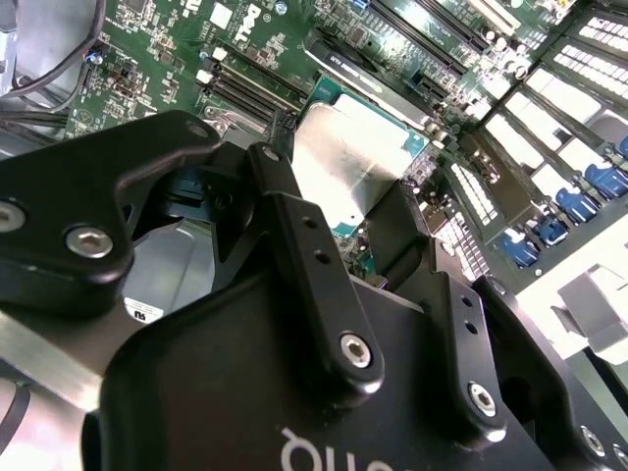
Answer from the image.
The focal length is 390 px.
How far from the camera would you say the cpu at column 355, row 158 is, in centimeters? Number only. 14.7
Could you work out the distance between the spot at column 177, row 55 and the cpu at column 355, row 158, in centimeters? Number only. 20.6
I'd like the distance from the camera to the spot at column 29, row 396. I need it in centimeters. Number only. 42.9
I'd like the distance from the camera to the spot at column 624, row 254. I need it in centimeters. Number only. 42.1
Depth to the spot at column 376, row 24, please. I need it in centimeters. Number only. 26.9
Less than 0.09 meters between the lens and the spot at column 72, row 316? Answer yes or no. yes
